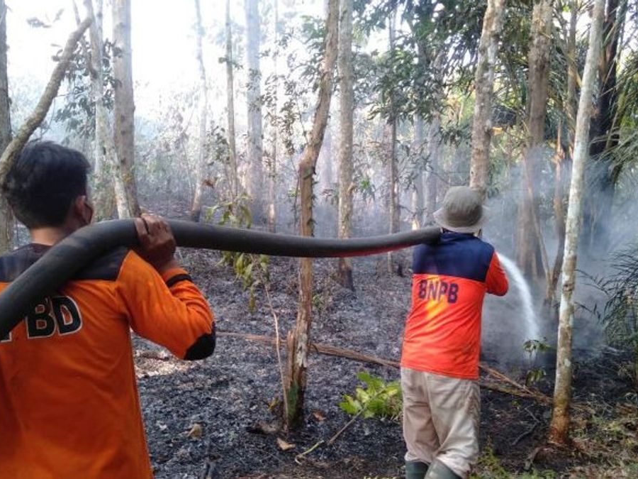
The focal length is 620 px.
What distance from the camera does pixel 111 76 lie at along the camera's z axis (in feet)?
34.4

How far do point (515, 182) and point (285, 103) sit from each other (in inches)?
317

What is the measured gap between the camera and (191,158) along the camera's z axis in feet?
75.6

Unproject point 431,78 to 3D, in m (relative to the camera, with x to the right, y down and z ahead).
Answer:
(2.02, -2.89, 11.21)

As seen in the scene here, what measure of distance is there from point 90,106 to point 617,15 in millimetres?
8343

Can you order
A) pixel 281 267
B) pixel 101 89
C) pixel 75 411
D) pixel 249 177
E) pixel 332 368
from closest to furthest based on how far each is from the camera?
pixel 75 411
pixel 332 368
pixel 101 89
pixel 281 267
pixel 249 177

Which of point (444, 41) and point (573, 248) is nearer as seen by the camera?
point (573, 248)

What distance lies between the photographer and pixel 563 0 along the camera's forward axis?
9613 millimetres

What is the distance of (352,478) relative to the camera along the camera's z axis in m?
4.49

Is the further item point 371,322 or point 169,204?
point 169,204

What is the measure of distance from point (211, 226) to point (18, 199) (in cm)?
58

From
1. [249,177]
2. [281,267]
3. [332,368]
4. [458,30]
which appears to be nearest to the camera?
[332,368]

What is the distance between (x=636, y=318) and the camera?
6904 millimetres

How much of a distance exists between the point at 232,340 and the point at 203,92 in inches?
512

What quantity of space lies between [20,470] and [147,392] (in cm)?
429

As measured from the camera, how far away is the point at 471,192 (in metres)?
3.71

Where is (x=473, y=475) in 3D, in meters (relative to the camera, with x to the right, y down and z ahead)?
(1.09, 1.68, 4.43)

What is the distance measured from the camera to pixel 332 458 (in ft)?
15.7

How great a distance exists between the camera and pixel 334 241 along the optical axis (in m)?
2.78

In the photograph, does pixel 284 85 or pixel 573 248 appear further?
pixel 284 85

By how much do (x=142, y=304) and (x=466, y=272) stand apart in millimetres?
2363

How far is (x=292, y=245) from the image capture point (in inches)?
95.5

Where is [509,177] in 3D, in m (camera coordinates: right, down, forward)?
(4.73, -1.53, 15.53)
